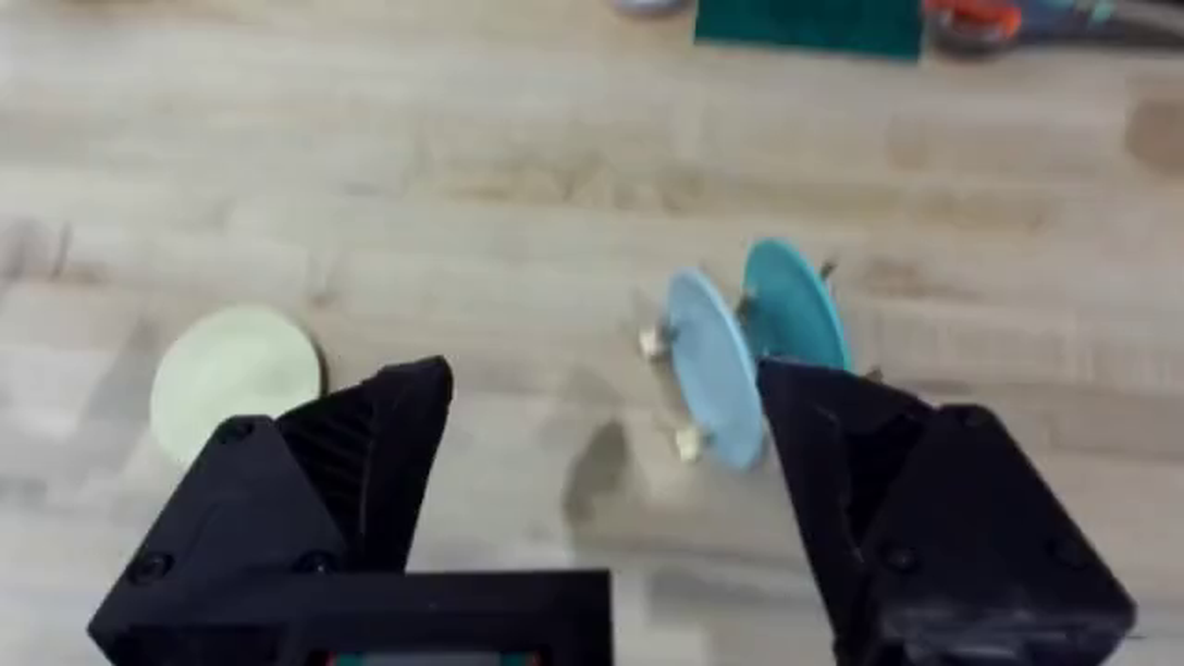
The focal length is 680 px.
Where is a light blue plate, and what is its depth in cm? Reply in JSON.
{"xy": [709, 348], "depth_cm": 36.9}
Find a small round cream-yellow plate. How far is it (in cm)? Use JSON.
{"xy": [241, 363], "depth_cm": 45.4}
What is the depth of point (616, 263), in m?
0.46
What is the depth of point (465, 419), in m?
0.44
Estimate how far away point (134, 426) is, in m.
0.45
